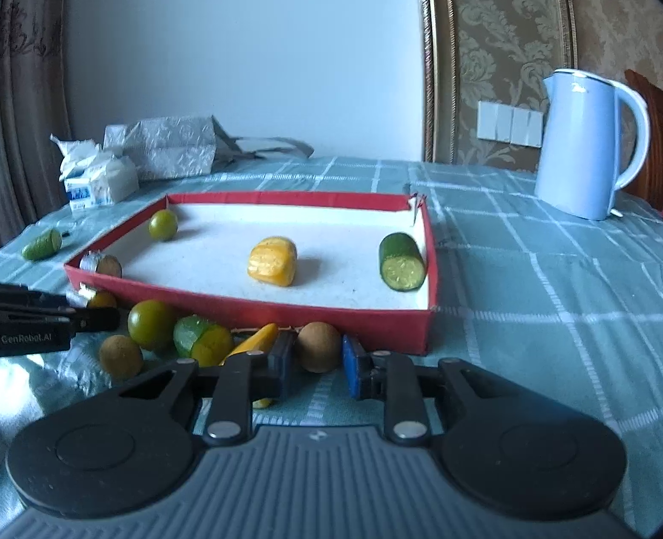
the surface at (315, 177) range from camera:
51.4cm
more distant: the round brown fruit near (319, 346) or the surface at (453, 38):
the surface at (453, 38)
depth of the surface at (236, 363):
8.6cm
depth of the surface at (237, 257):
28.7cm
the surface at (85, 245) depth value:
33.6cm
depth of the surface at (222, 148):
57.7cm
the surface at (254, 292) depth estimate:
24.3cm
